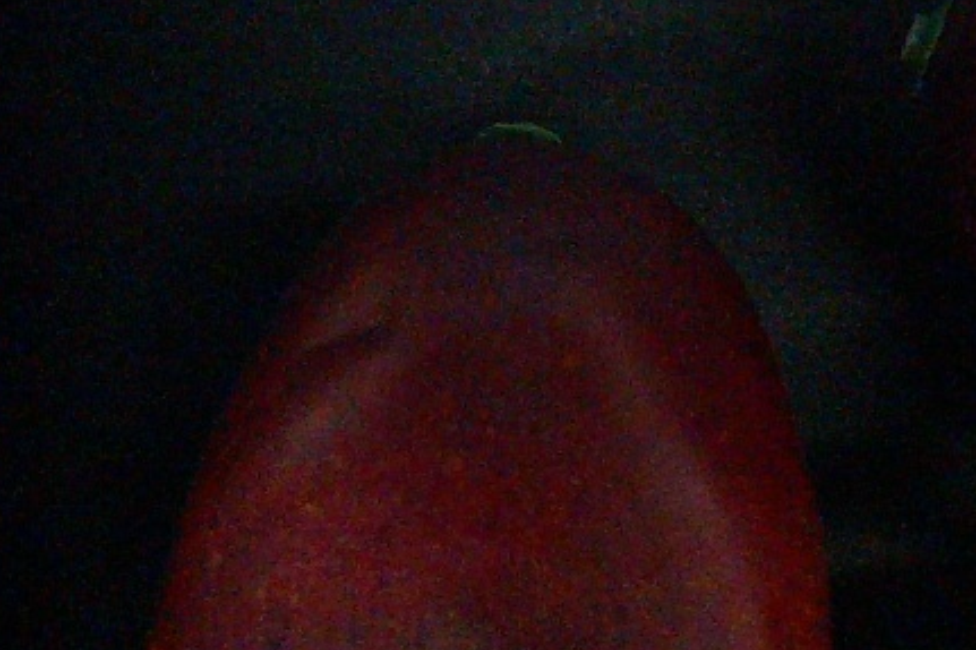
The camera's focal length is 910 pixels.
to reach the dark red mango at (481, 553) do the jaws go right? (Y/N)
N
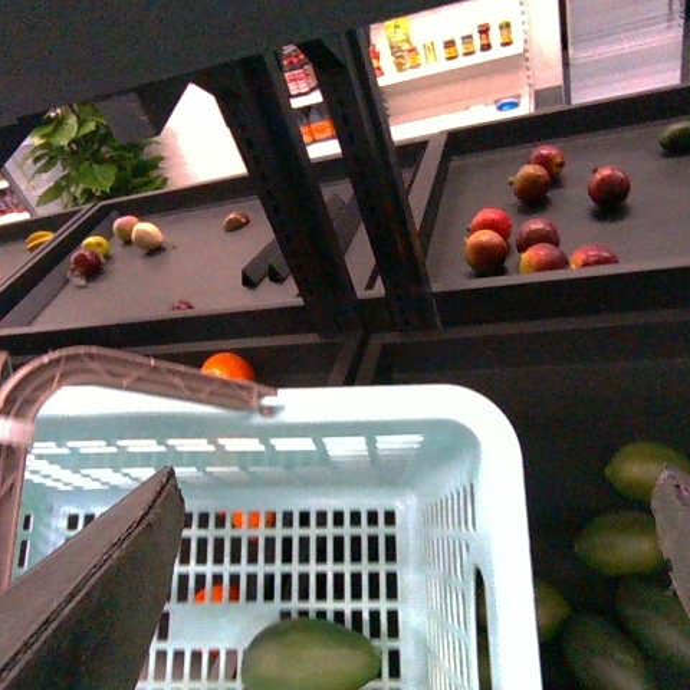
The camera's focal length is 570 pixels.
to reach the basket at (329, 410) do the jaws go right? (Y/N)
N
